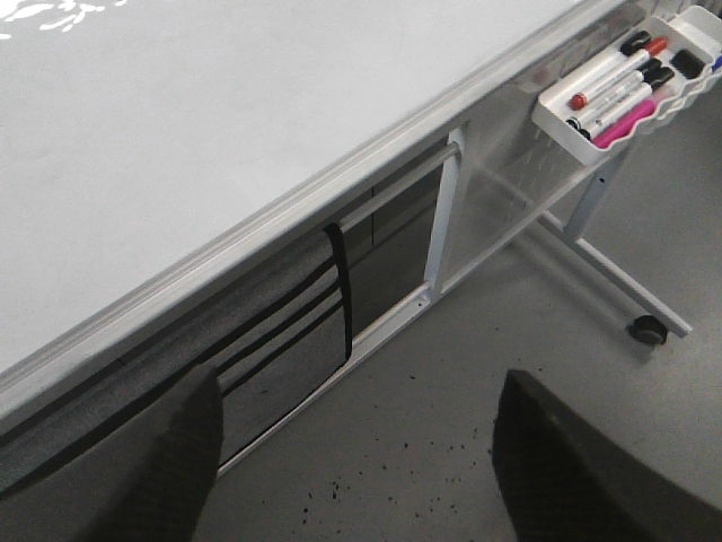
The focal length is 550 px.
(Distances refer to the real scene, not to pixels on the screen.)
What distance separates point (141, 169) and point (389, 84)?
0.151 metres

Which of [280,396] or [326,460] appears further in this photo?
[326,460]

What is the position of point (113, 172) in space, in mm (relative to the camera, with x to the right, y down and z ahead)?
(-116, -36, 262)

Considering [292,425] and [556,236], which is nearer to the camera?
[292,425]

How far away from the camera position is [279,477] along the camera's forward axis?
3.326 feet

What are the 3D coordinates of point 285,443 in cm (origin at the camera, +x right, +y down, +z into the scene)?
(-14.2, 36.4, 104.5)

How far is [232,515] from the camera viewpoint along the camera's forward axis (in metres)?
0.980

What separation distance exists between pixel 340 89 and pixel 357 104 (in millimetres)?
14

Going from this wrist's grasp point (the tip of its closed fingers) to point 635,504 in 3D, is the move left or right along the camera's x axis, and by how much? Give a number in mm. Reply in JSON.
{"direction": "right", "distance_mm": 35}

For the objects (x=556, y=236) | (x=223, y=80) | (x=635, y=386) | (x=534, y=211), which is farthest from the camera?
(x=556, y=236)

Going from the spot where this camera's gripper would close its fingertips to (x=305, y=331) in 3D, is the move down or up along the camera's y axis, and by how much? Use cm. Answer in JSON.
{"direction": "down", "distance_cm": 4.2}

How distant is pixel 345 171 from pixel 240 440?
37.7 cm

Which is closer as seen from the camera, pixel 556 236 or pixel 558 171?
pixel 558 171

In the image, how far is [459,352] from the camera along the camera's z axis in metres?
1.142

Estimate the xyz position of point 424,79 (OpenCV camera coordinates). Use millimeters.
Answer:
(39, -105, 346)

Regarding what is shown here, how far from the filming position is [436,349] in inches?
45.10

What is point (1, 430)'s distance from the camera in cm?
27.1

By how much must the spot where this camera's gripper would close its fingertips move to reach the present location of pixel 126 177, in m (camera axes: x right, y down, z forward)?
(-0.111, -0.067, 0.150)

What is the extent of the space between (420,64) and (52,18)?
19.7cm

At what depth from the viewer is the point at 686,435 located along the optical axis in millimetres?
1056

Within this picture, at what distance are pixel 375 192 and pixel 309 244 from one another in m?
0.073

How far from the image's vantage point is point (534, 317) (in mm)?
1184

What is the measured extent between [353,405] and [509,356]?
0.334m

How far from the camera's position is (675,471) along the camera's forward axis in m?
1.021

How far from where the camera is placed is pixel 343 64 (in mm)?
313

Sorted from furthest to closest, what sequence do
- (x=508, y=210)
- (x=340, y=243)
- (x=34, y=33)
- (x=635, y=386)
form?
1. (x=635, y=386)
2. (x=508, y=210)
3. (x=340, y=243)
4. (x=34, y=33)

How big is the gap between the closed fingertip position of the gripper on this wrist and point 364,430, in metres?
0.992
